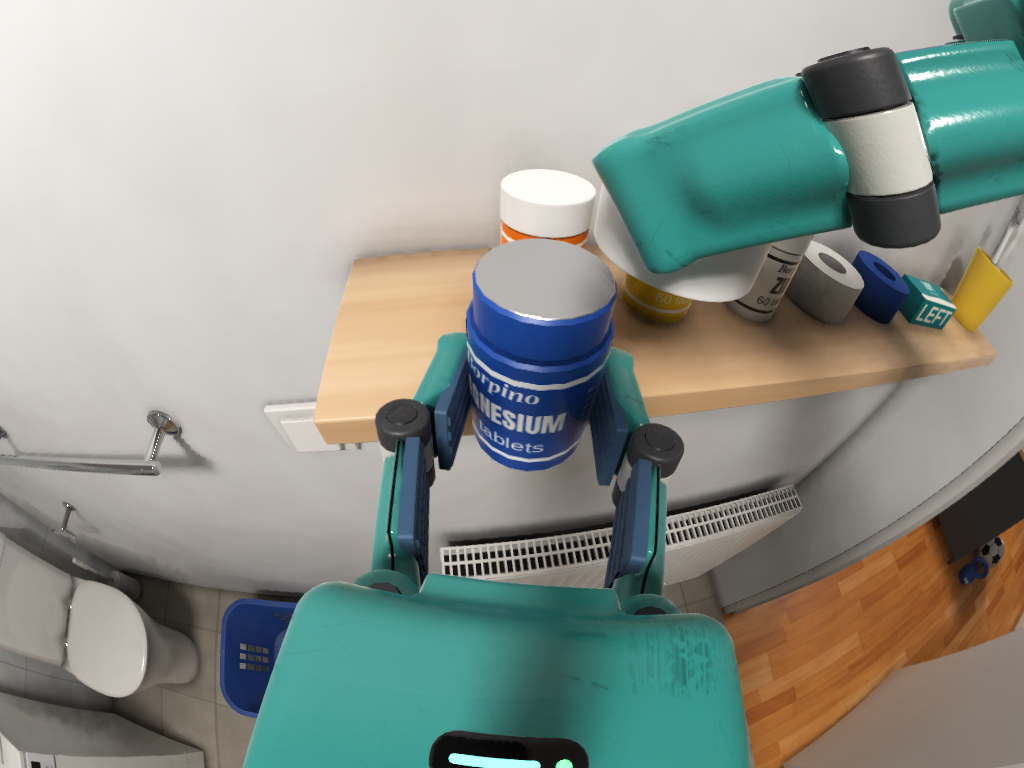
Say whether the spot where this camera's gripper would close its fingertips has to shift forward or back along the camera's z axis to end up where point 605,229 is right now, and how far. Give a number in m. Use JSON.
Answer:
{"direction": "back", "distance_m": 0.048}

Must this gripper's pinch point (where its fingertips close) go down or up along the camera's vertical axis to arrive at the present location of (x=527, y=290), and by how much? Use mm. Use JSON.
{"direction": "up", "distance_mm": 26}

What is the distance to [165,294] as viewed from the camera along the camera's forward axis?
242mm

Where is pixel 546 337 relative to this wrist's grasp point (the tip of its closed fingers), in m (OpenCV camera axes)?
(0.001, -0.013, -0.041)

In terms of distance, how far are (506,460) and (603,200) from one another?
0.092 metres

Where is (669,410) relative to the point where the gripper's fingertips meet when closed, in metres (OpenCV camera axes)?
(0.078, 0.012, 0.068)

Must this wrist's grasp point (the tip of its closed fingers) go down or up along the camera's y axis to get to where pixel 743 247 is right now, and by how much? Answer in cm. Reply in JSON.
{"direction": "up", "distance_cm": 2.5}

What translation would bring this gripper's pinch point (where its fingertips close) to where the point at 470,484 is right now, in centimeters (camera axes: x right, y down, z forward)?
(-6.6, 14.0, 41.7)

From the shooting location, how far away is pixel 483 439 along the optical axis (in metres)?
0.142

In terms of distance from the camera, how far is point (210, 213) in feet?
0.674

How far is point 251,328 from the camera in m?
0.290

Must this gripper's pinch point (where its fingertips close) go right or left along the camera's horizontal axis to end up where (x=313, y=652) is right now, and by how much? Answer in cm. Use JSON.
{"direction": "left", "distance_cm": 3.4}

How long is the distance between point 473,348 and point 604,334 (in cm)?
3.7

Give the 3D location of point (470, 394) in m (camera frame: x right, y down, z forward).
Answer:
(-0.014, 0.004, 0.135)

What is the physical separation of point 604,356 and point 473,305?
39 mm

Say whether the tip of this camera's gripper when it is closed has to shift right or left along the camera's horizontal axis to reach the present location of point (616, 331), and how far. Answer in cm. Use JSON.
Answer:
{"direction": "right", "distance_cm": 5.2}

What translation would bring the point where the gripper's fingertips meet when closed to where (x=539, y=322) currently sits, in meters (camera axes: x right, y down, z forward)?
(-0.001, -0.017, -0.043)

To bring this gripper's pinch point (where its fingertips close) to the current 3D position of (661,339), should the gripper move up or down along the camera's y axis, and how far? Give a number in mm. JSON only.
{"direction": "up", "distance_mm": 28}

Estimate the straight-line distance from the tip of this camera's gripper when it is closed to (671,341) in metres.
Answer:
0.119

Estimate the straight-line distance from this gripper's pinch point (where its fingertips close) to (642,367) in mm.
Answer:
91
